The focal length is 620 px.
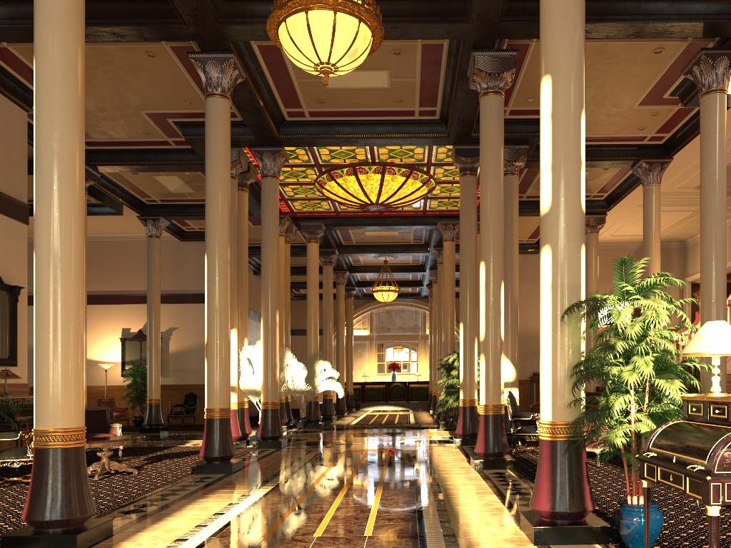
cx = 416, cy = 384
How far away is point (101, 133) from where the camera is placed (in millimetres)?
12081

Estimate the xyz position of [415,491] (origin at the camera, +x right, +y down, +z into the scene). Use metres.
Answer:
(0.03, 1.22, 7.09)

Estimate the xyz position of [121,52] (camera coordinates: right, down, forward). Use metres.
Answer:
(-4.40, -4.92, 9.19)

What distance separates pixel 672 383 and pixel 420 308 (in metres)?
30.2

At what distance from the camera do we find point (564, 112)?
15.6 ft

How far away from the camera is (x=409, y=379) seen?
112 ft

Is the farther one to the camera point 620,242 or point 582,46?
point 620,242

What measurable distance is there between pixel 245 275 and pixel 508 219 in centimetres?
556

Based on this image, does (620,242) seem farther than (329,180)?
Yes

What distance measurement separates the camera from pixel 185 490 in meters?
7.34

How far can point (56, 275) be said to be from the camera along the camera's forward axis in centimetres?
471

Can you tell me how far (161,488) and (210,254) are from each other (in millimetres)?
3353

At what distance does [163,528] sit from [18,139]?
27.7 feet

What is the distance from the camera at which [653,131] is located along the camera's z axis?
1236 cm

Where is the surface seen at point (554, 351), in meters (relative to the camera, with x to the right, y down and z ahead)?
(1.07, -0.25, 4.78)

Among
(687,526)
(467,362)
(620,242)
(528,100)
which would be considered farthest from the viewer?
(620,242)

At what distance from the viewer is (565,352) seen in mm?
4748

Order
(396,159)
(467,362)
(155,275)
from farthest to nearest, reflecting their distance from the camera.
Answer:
(155,275) > (396,159) > (467,362)

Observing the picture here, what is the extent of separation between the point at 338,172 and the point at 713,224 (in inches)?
328

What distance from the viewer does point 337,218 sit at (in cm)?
1819

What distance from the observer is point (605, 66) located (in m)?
9.81

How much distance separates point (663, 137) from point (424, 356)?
72.5ft

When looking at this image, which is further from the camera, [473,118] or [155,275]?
[155,275]
